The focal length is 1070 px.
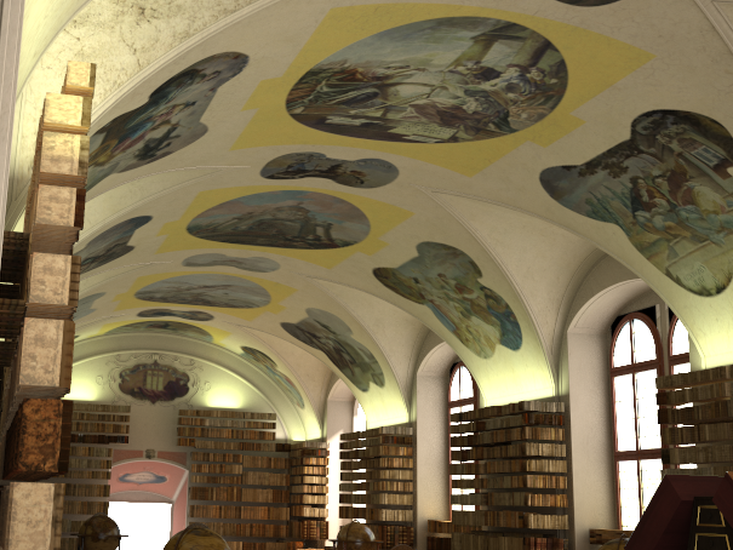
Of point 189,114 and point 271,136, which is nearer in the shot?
point 189,114

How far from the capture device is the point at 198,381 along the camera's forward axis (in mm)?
37264

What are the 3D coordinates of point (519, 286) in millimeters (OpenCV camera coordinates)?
(2976, 217, 21513)

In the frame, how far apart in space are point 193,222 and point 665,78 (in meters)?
10.8

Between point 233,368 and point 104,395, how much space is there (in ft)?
15.1

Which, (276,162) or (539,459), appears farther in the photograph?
(539,459)

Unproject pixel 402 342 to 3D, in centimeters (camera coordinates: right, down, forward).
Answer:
(95, 179, 2895)

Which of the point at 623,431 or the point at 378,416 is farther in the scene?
the point at 378,416

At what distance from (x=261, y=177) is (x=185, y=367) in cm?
1917

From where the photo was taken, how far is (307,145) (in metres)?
17.7

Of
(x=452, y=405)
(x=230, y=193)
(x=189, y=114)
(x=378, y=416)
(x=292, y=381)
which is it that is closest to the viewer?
(x=189, y=114)

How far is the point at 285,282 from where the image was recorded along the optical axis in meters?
27.8

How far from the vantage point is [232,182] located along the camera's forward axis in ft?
63.0

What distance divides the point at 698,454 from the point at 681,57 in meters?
6.17

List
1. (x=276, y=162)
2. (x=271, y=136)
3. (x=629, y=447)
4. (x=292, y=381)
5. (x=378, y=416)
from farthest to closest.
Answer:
(x=292, y=381)
(x=378, y=416)
(x=629, y=447)
(x=276, y=162)
(x=271, y=136)

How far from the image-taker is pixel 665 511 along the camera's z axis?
819cm

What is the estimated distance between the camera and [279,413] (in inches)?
1495

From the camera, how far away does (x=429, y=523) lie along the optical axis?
28359 millimetres

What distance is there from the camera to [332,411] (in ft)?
120

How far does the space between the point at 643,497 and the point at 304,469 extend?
16.7 m

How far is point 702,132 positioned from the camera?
48.4 ft

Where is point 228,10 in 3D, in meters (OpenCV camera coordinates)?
(-1.46, -2.80, 11.20)

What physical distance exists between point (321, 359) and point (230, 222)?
36.7ft
